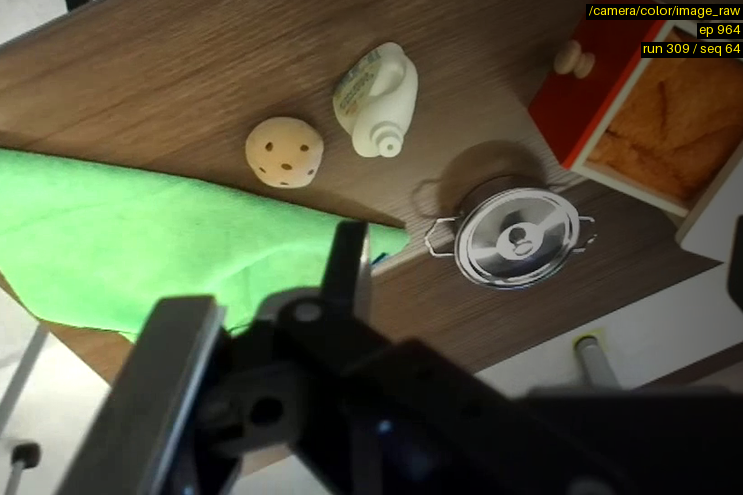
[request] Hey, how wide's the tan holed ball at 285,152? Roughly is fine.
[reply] around 52 mm
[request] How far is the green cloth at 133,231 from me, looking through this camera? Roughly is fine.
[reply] around 473 mm
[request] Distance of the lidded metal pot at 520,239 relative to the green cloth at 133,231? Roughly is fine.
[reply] around 284 mm
